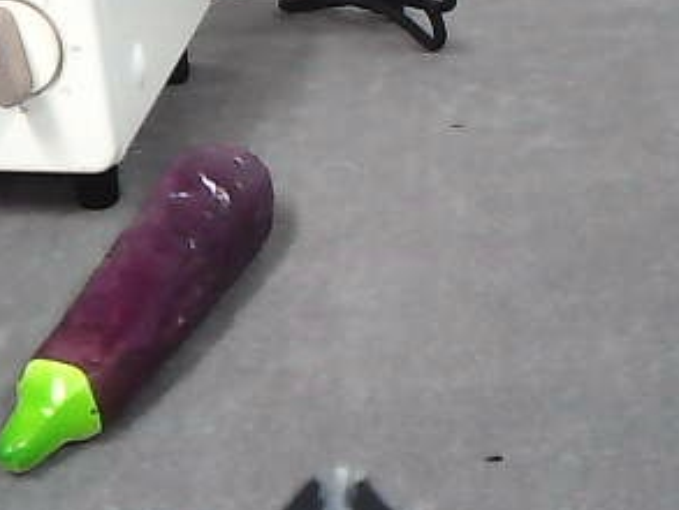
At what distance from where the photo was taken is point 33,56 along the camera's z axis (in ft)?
1.280

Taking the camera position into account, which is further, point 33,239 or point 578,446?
point 33,239

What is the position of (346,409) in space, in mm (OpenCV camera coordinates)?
(2, 49, 332)

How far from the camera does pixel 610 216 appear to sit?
43.7 centimetres

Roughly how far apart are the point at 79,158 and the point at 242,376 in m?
0.124

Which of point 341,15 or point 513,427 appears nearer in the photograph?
point 513,427

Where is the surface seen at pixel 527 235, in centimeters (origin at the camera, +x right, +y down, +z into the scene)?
(7.6, -0.8, 42.5)

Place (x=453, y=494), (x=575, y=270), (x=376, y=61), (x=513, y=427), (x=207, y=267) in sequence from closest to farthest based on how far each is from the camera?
(x=453, y=494) < (x=513, y=427) < (x=207, y=267) < (x=575, y=270) < (x=376, y=61)

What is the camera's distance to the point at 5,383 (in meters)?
0.345

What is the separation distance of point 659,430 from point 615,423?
0.013 meters

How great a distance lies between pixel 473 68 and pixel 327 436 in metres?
0.321

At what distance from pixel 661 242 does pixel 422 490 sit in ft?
0.575

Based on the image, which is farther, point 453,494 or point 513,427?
point 513,427

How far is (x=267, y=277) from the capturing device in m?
0.400

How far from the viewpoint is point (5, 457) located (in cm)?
29.9

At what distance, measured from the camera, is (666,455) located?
31.1cm

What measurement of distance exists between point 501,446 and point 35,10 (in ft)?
0.741

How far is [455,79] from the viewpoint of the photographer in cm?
57.3

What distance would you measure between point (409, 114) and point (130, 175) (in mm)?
146

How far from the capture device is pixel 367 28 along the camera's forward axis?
64.7 centimetres

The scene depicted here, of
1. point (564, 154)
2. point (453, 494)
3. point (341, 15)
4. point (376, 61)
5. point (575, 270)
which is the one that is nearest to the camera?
point (453, 494)

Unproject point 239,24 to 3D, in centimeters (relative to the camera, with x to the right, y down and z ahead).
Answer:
(-6.2, -14.4, 65.8)

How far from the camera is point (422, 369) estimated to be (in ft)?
1.146
